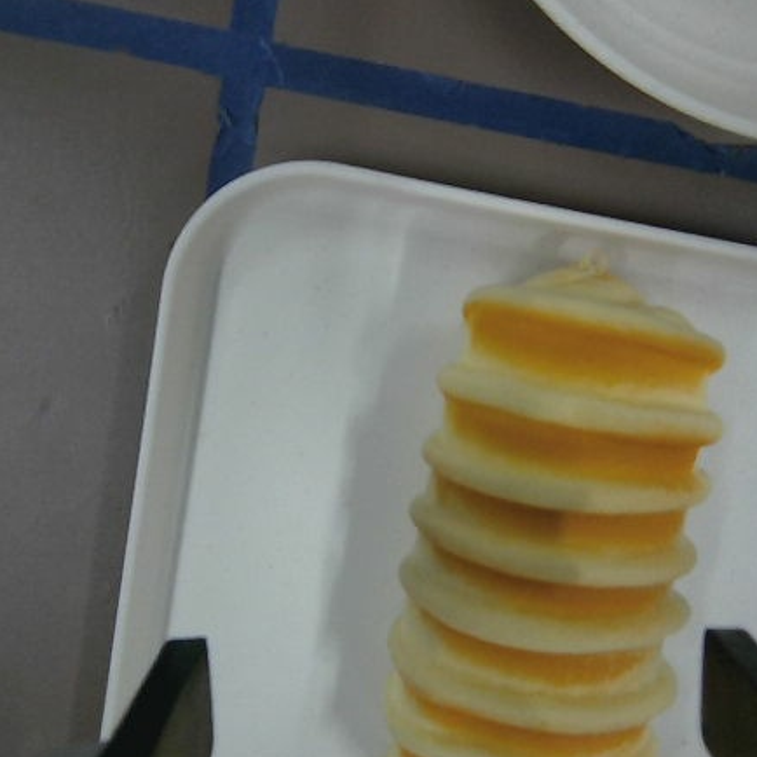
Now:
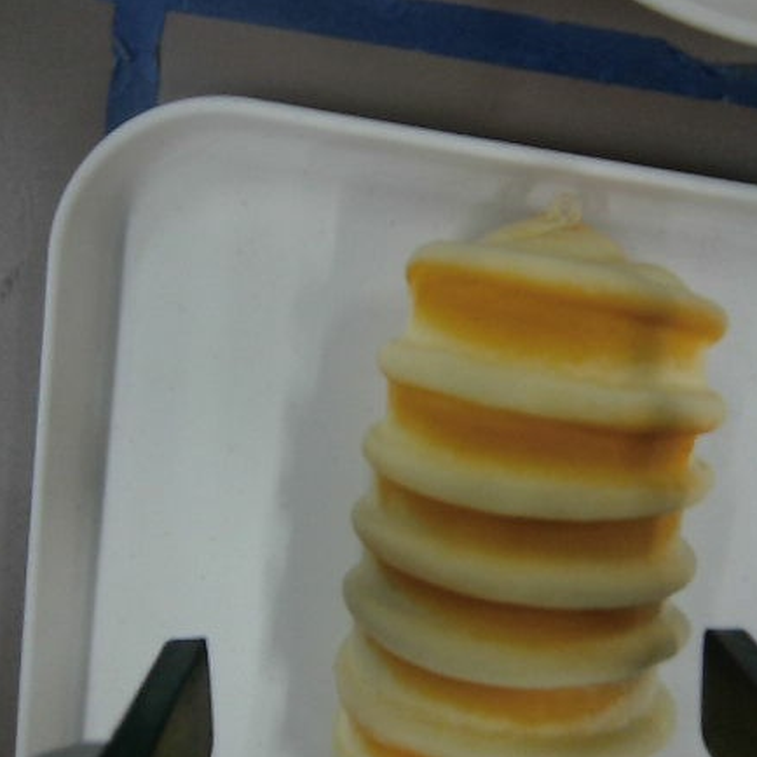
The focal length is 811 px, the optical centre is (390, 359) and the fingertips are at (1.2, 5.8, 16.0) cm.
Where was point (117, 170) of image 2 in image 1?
[223, 218]
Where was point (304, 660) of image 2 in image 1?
[354, 641]
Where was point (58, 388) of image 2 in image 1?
[161, 399]
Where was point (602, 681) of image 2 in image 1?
[620, 649]
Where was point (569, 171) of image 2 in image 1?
[596, 230]
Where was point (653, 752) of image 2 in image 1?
[659, 712]
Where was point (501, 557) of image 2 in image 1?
[541, 543]
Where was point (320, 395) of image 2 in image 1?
[379, 409]
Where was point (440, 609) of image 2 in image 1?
[489, 587]
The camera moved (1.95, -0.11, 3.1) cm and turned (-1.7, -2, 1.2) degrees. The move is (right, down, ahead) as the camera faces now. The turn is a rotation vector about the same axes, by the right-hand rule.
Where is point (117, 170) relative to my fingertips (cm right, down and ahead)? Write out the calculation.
Match in image 1: (223, 218)
Lens distortion: small
Corrected for the turn = (223, 218) rotated by (1.7, 2, -1.2) degrees = (248, 197)
Shift in x = 248 - 117 = 131 px
Pixels from centre = 248 - 390 = -142 px
Depth = (focal length * move right - pixels from centre * move ahead) / shift = (811 * 1.95 - (-142) * 3.1) / 131 = (1581.45 - (-440.2)) / 131 = 2021.65 / 131 = 15.4 cm
Right of the camera = (x - centre x) * depth / focal length = (117 - 390) * 15.4 / 811 = -5.2 cm
Down from the camera = (y - centre y) * depth / focal length = (170 - 359) * 15.4 / 811 = -3.6 cm
From the fingertips = (right, down, depth) - fingertips = (-5.2, -3.6, 15.4) - (1.2, 5.8, 16.0) = (-6.4, -9.4, -0.6) cm
Between the fingers? no
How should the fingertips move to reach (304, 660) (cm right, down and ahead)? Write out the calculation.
Match in image 1: (354, 641)
Lens distortion: small
Corrected for the turn = (354, 641) rotated by (1.7, 2, -1.2) degrees = (388, 614)
Shift in x = 388 - 304 = 84 px
Pixels from centre = 388 - 390 = -2 px
Depth = (focal length * move right - pixels from centre * move ahead) / shift = (811 * 1.95 - (-2) * 3.1) / 84 = (1581.45 - (-6.2)) / 84 = 1587.65 / 84 = 18.9 cm
Right of the camera = (x - centre x) * depth / focal length = (304 - 390) * 18.9 / 811 = -2.0 cm
Down from the camera = (y - centre y) * depth / focal length = (660 - 359) * 18.9 / 811 = 7.0 cm
From the fingertips = (right, down, depth) - fingertips = (-2.0, 7.0, 18.9) - (1.2, 5.8, 16.0) = (-3.2, 1.2, 2.9) cm
Between the fingers? no
